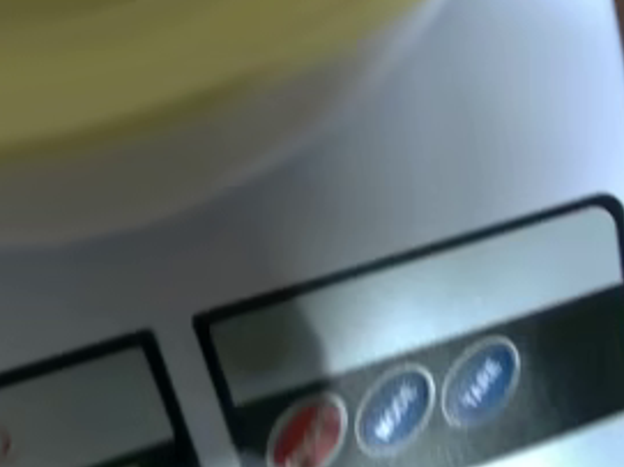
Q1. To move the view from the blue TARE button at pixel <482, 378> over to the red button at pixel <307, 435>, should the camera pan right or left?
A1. left

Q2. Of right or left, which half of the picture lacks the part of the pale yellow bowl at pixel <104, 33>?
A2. right

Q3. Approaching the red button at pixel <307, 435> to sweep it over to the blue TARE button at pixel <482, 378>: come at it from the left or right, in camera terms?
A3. left

